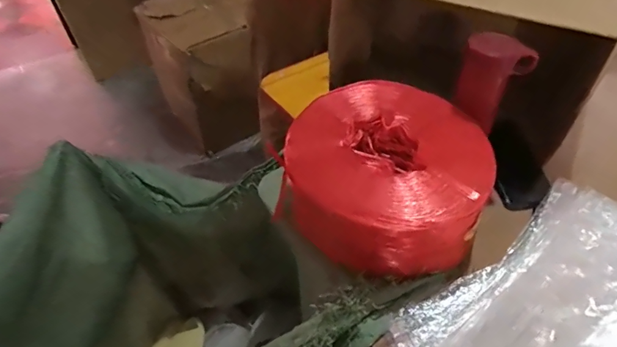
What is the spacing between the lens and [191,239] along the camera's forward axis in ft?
3.124

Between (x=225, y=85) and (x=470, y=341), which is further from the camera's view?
(x=225, y=85)

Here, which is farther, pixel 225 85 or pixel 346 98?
pixel 225 85

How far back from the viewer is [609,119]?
2.461 feet

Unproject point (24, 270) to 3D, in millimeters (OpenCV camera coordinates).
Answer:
(-406, 139, 599)

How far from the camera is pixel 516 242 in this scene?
1.850 ft

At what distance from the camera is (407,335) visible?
49.8 centimetres

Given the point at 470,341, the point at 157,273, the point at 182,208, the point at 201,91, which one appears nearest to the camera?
the point at 470,341

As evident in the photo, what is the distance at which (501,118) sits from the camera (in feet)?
2.315

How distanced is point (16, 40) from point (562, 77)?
8.708 feet

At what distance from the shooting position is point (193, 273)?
1.030m

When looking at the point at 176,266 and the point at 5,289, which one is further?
the point at 176,266

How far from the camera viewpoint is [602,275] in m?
0.460

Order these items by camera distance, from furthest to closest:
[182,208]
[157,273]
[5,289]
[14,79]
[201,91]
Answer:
1. [14,79]
2. [201,91]
3. [157,273]
4. [182,208]
5. [5,289]

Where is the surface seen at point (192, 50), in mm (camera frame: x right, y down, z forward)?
(-394, -416, 1420)

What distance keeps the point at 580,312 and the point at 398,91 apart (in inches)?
14.64

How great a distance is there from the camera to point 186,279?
1035 mm

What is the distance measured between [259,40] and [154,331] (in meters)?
0.792

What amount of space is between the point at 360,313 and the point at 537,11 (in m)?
0.516

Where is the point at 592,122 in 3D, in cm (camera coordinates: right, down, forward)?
(50.7, -9.1, 74.9)

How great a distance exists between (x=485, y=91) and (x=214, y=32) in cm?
137.3

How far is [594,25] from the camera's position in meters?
0.620

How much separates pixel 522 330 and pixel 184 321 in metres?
0.913
